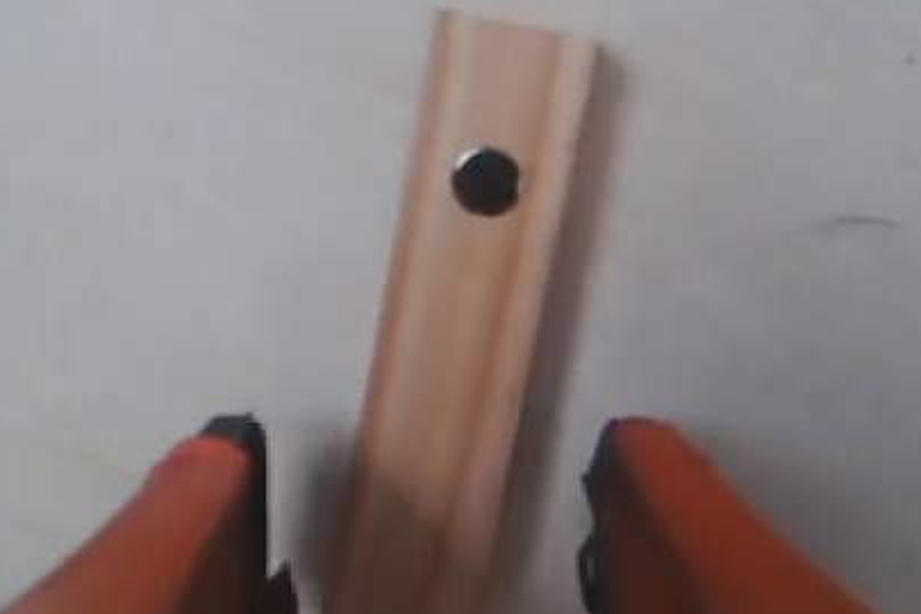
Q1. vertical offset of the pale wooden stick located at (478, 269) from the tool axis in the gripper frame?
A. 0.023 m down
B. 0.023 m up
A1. B.

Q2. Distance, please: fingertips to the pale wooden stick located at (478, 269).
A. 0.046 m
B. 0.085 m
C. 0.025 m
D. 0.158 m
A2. C.

